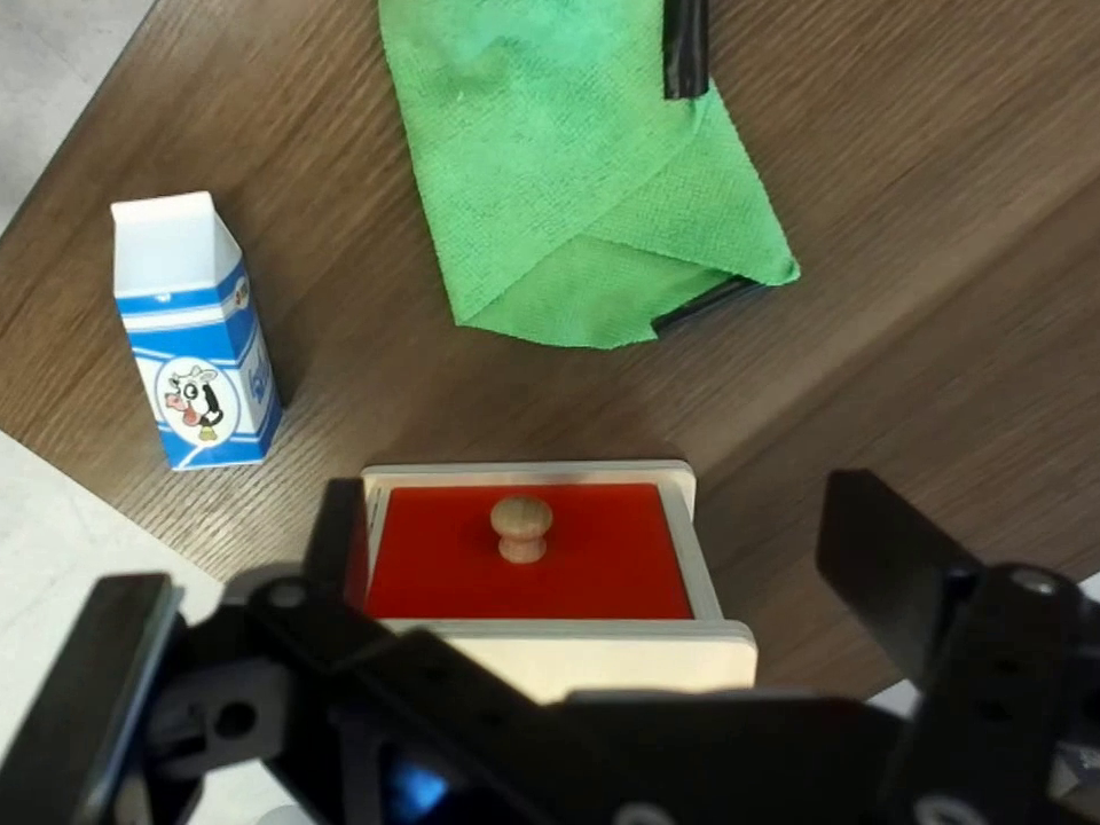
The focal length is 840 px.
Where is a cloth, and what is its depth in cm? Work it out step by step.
Pixel: (558, 172)
Edges: (419, 197), (727, 111)
Size in the image = √((727 - 419)² + (197 - 111)²) = 320 px
Physical size ≈ 11.2 cm
Depth = focal length · physical size / size in the image = 840 · 11.2 / 320 = 29.4 cm
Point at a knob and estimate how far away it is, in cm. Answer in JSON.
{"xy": [521, 516], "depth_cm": 31.7}
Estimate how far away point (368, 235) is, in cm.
33.0
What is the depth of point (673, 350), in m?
0.34
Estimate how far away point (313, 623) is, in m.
0.11
